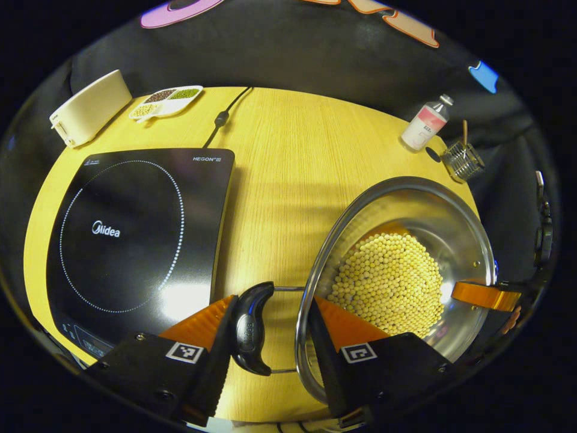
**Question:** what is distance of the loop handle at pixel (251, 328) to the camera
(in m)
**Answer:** 0.099 metres

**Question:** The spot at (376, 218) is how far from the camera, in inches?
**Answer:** 6.6 inches

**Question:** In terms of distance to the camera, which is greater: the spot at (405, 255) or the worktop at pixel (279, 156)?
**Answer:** The worktop at pixel (279, 156)

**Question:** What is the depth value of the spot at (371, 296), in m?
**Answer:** 0.152 metres

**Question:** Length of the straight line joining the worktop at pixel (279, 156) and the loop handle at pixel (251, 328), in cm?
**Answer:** 24.0 centimetres

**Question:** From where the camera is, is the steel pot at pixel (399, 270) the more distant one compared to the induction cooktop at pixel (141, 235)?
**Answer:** Yes

